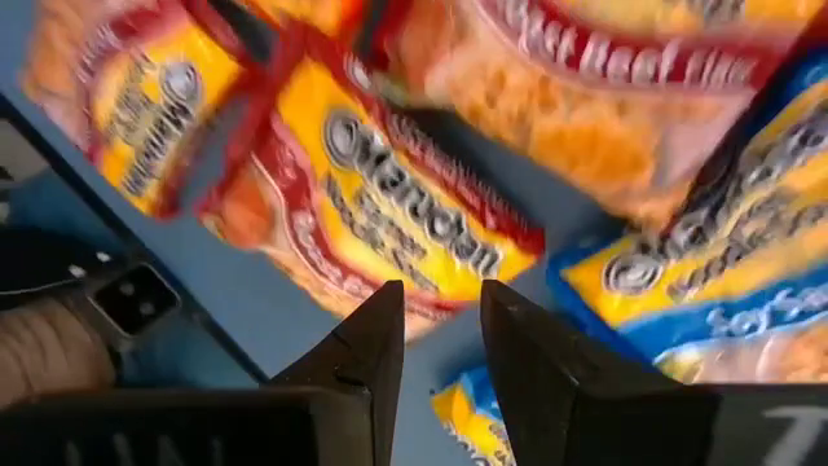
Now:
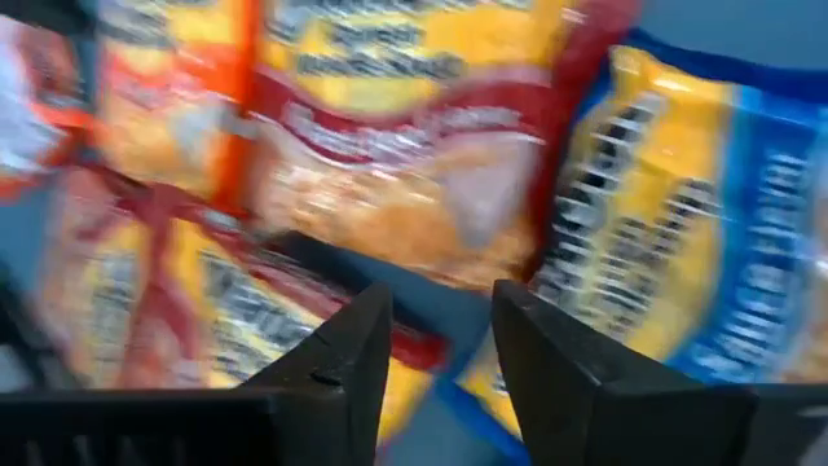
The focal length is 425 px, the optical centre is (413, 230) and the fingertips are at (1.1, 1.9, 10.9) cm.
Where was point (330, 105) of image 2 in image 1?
out of view
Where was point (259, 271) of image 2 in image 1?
[403, 146]
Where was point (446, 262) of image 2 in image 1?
[622, 192]
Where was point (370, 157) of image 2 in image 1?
[577, 71]
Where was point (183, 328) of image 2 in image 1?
[301, 184]
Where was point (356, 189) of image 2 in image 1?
[548, 98]
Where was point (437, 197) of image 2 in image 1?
[647, 137]
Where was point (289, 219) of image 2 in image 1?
[450, 99]
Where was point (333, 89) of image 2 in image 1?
out of view
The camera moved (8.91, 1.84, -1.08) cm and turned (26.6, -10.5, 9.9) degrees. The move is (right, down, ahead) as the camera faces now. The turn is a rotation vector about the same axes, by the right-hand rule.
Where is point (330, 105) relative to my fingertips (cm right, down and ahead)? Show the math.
Match in image 1: out of view, so can't triangulate
Depth by eye ≈ 14.8 cm
Right of the camera = (x − centre x) × depth ÷ focal length = (330 − 413) × 14.8 ÷ 425 = -2.9 cm
Down from the camera = (y − centre y) × depth ÷ focal length = (105 − 230) × 14.8 ÷ 425 = -4.4 cm
Offset = (right, down, depth) − fingertips = (-2.9, -4.4, 14.8) − (1.1, 1.9, 10.9) = (-4.0, -6.3, 3.9) cm
Between the fingers? no
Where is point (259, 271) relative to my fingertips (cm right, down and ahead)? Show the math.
Match in image 1: (403, 146)
Lens distortion: small
With the camera's turn undone = (403, 146) rotated by (-26.6, 10.5, -9.9) degrees = (486, 343)
Shift in x = 486 − 259 = 227 px
Pixels from centre = 486 − 413 = 73 px
Depth = (focal length × move right − pixels from centre × move ahead) ÷ shift = (425 × 8.91 − 73 × (-1.08)) ÷ 227 = (3786.75 − (-78.84)) ÷ 227 = 3865.59 ÷ 227 = 17.0 cm
Right of the camera = (x − centre x) × depth ÷ focal length = (259 − 413) × 17.0 ÷ 425 = -6.2 cm
Down from the camera = (y − centre y) × depth ÷ focal length = (271 − 230) × 17.0 ÷ 425 = 1.6 cm
Offset = (right, down, depth) − fingertips = (-6.2, 1.6, 17.0) − (1.1, 1.9, 10.9) = (-7.3, -0.3, 6.1) cm
Between the fingers? no
